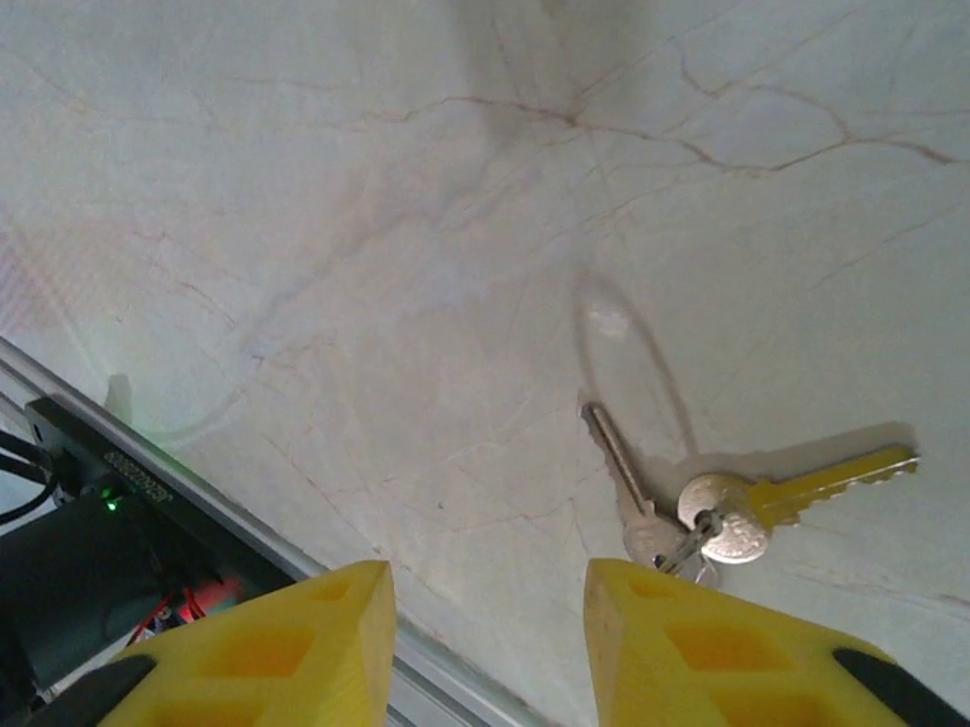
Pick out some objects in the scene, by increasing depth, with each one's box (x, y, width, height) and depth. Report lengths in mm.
- metal key: [677, 445, 241, 118]; 103 mm
- metal key: [580, 401, 137, 187]; 119 mm

